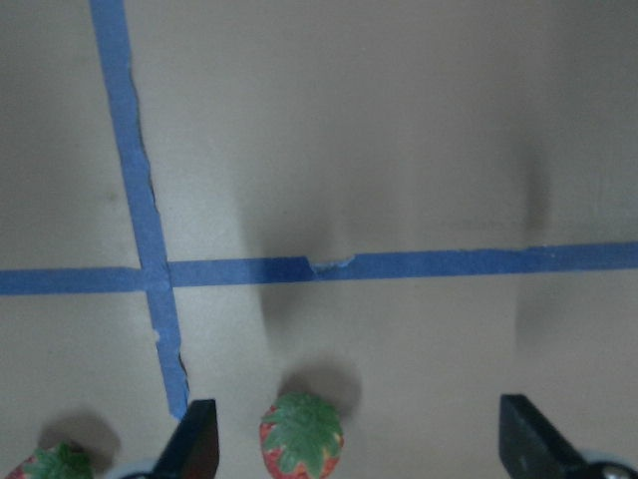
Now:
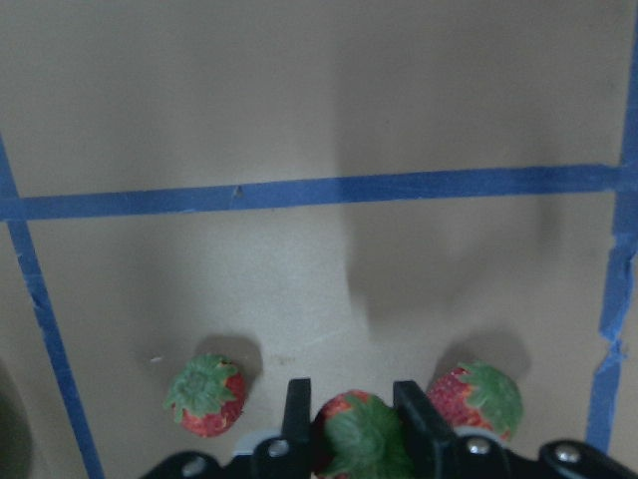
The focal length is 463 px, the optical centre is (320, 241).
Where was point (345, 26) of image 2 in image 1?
out of view
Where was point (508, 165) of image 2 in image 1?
[45, 266]
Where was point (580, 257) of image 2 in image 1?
[135, 348]
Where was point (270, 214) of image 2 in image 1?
out of view
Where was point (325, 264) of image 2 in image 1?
out of view
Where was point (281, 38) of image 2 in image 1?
out of view
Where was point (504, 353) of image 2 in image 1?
[96, 433]
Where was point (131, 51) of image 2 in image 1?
out of view
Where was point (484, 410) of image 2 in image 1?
out of view
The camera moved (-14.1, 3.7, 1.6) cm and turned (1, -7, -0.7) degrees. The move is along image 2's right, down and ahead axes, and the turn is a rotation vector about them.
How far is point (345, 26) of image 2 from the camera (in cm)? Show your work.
Match in image 1: out of view, so can't triangulate
Depth by eye ≈ 15.2 cm
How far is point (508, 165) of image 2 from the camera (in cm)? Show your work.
Match in image 1: (45, 266)
Lens distortion: small
Without the rotation = (45, 266) rotated by (-1, 7, 0.7) degrees = (116, 270)
Shift in x = 116 − 508 = -392 px
Pixels from centre = 116 − 320 = -204 px
Depth = (focal length × move right − pixels from centre × move ahead) ÷ shift = (463 × (-14.1) − (-204) × 1.6) ÷ (-392) = (-6528.3 − (-326.4)) ÷ (-392) = -6201.9 ÷ (-392) = 15.8 cm
